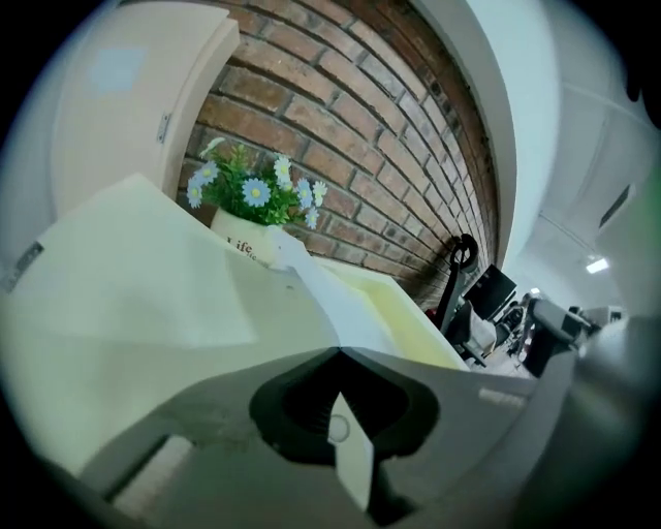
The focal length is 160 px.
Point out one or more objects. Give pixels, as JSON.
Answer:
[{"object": "sheet", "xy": [311, 285]}, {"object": "folder", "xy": [124, 268]}]

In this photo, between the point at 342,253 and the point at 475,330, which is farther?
the point at 475,330

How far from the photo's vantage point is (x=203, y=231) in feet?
0.534

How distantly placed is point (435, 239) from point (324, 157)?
56.5 centimetres

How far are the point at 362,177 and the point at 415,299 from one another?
2.764 ft

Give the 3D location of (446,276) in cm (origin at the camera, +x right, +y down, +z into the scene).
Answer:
(75.9, 5.7, 92.8)

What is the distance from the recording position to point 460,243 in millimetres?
665

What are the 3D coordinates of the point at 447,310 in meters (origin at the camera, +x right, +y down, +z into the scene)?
(0.473, 0.178, 0.561)

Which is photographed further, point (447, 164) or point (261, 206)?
point (447, 164)

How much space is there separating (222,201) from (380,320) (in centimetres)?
34.3

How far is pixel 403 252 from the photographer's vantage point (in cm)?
55.9

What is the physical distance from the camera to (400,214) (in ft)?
1.436

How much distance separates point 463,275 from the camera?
67.6 cm

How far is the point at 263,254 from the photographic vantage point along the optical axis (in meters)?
0.238

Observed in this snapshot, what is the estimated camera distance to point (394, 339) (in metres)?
0.276

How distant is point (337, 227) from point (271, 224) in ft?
0.668

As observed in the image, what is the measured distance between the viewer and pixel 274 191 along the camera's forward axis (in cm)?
18.5

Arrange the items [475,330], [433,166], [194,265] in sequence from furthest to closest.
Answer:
[475,330], [433,166], [194,265]
